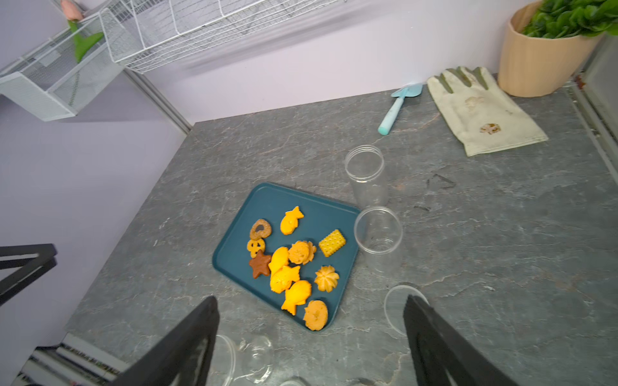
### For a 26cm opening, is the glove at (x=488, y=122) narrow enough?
Yes.

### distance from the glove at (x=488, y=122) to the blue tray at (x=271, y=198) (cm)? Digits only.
50.4

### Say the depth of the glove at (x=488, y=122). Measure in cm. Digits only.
45.4

